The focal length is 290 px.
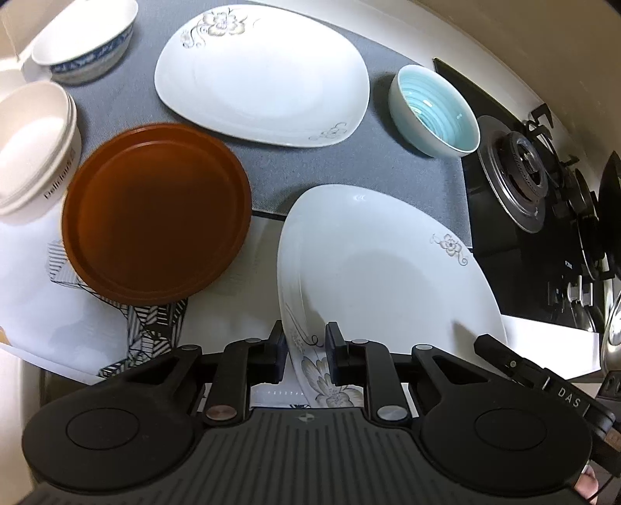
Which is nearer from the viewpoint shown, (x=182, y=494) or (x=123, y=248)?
(x=182, y=494)

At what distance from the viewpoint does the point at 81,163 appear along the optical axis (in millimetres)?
179

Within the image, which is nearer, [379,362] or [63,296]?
[379,362]

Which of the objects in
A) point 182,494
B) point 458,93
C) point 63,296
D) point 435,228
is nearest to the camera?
point 182,494

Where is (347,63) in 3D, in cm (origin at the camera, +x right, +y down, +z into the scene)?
(4.2, -21.4, 26.0)

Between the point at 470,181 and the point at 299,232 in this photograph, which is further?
the point at 470,181

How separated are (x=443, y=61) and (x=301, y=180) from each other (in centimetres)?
40.3

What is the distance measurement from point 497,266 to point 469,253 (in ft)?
0.405

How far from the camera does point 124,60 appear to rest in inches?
7.95

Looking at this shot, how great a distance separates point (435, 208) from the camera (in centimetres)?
28.4

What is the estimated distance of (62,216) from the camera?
0.507ft

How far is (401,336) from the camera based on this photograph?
197 mm

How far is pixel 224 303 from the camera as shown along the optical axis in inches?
7.76

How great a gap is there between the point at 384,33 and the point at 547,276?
47.4cm

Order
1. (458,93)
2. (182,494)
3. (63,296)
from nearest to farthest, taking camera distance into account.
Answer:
(182,494) → (63,296) → (458,93)

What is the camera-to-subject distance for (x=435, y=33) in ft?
1.244

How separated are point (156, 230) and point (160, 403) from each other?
16.0 cm

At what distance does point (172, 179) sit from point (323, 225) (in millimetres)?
122

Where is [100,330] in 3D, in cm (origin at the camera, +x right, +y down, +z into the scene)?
(-14.6, 4.8, 16.0)

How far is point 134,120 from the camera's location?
200mm

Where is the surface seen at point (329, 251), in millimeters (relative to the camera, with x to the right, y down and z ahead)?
(13, -6, 189)

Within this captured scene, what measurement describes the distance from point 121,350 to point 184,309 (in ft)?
0.186

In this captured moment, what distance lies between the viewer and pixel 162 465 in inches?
1.66
